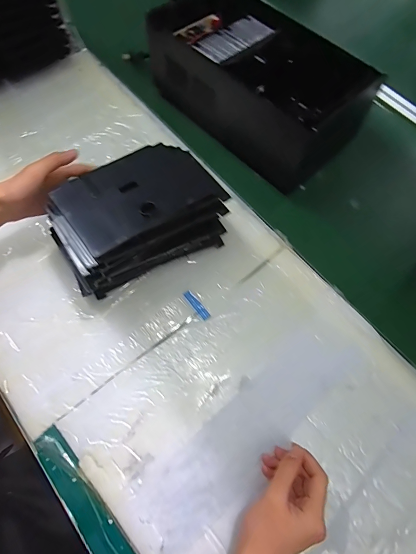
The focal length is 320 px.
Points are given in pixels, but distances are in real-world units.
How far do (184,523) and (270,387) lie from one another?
0.18m

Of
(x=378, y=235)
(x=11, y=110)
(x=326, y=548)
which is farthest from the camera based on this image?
(x=11, y=110)

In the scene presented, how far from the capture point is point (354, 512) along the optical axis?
0.37 m

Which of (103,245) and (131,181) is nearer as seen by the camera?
(103,245)

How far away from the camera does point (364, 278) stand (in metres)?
0.52

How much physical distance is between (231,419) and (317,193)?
0.39 meters

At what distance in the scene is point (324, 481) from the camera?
1.086ft

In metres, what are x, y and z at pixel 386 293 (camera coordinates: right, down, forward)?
(0.281, 0.025, 0.504)

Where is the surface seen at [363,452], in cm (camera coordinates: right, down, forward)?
(19.0, 21.4, 39.1)

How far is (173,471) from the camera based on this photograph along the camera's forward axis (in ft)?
1.25

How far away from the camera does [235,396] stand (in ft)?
1.36

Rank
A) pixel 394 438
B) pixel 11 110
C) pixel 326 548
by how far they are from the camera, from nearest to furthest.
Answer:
1. pixel 326 548
2. pixel 394 438
3. pixel 11 110

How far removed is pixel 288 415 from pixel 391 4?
44.67 inches

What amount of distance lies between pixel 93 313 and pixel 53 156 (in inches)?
8.24

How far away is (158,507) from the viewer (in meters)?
0.37

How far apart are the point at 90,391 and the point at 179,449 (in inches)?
5.25

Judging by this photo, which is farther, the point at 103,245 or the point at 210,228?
the point at 210,228

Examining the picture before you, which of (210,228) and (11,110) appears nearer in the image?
(210,228)

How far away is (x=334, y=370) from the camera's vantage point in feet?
1.40

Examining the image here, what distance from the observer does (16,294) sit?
46.5 cm

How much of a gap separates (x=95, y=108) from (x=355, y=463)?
68.9cm

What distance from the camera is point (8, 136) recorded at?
0.57 meters

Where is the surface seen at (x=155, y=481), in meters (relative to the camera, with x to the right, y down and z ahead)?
(-0.060, 0.236, 0.377)
